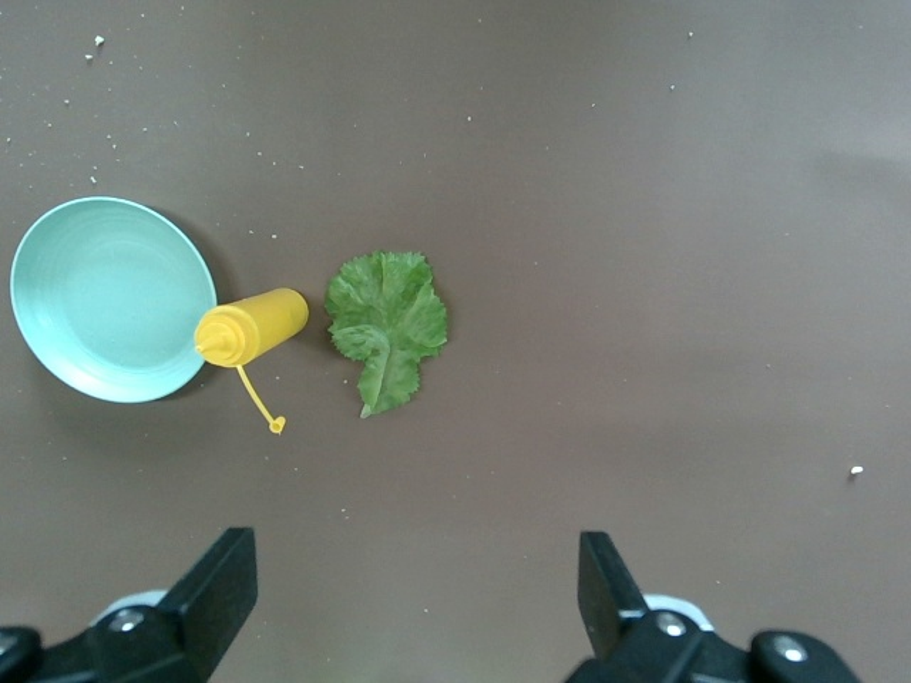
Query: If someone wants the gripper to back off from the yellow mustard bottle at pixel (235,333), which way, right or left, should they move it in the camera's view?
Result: right
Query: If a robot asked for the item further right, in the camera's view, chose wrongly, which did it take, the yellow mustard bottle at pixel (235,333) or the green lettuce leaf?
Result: the yellow mustard bottle
